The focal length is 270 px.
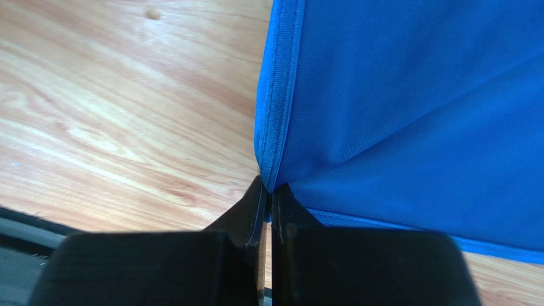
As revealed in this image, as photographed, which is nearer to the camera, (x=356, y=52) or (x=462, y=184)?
(x=356, y=52)

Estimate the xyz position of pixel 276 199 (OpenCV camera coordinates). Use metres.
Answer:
(0.003, 0.019, 0.108)

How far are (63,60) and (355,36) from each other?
12.8cm

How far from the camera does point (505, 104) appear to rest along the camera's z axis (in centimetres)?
12.5

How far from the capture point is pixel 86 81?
126mm

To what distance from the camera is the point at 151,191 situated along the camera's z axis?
159 mm

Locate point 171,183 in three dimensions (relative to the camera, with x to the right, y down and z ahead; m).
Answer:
(-0.055, 0.018, 0.155)

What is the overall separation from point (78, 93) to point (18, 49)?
28 mm

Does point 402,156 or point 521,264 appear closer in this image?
point 402,156

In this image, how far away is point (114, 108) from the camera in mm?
132

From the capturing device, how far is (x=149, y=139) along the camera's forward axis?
0.462 ft

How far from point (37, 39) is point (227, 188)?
11.0 cm

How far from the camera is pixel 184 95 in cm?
12.8

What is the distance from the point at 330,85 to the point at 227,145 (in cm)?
5.8

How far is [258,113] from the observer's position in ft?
0.430

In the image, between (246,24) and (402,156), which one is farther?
(402,156)

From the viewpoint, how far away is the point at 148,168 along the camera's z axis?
151 mm

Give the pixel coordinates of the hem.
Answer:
[271,127]
